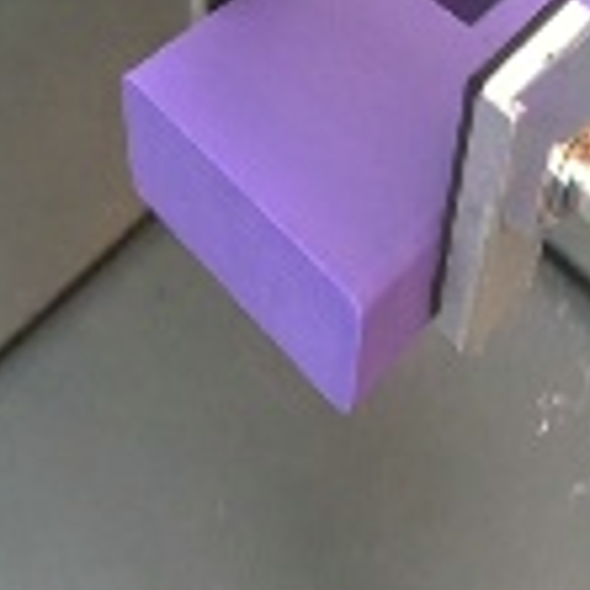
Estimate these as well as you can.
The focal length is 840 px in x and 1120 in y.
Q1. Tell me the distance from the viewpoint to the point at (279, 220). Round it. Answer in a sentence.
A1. The depth is 5 inches.

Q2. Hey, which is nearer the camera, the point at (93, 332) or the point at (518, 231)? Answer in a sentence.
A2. That would be the point at (518, 231).

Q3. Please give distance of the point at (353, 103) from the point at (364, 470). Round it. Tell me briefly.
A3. Estimated: 6 inches.

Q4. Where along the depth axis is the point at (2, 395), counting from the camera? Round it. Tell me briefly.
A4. About 11 inches.

